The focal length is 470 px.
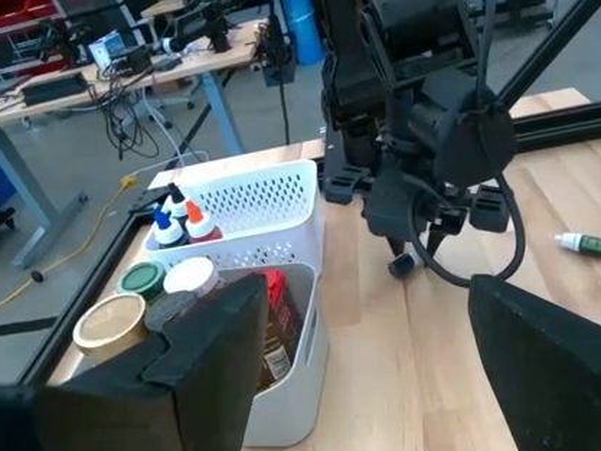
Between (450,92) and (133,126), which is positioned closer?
(450,92)

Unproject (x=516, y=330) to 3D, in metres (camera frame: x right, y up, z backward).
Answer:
(0.039, -0.019, -0.082)

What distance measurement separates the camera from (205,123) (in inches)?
143.47

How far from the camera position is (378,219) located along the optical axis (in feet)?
1.31

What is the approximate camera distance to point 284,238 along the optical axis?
47.8 cm

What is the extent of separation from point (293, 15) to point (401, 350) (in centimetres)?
367.4

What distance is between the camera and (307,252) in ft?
1.61

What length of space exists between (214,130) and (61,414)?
3.62 m

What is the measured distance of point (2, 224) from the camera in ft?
9.76

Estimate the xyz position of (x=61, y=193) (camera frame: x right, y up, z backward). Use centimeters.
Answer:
(-162.1, 21.8, -326.1)

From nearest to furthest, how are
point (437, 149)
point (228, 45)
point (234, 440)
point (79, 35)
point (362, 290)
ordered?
point (234, 440), point (437, 149), point (362, 290), point (228, 45), point (79, 35)

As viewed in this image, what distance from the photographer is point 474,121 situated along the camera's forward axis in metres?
0.31

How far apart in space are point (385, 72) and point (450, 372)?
0.25 meters

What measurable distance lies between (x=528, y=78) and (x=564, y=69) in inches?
110.61

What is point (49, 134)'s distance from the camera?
444.6 centimetres

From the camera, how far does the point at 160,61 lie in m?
2.04

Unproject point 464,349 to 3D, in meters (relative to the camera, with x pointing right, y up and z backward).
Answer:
(0.144, -0.109, -0.402)

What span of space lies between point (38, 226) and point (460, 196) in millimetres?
3019

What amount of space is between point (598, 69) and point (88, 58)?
2960 millimetres

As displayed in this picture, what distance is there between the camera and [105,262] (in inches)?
25.75

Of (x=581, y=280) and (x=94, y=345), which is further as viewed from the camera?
(x=581, y=280)

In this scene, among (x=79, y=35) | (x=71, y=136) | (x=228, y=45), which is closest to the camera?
(x=228, y=45)

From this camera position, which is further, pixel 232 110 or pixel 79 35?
pixel 232 110
